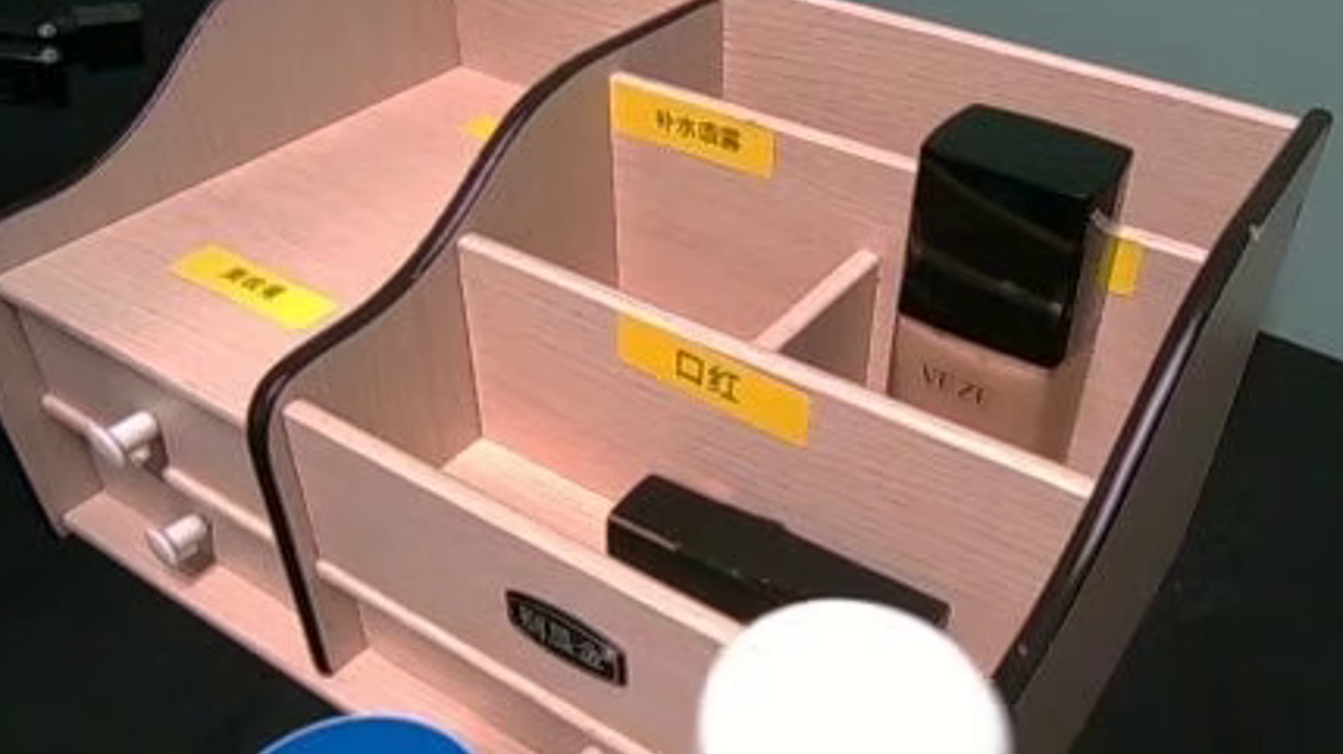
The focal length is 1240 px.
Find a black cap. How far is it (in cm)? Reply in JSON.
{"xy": [1012, 201], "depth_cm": 23.7}
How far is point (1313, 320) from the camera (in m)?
0.461
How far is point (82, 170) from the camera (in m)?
0.324
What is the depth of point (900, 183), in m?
0.284
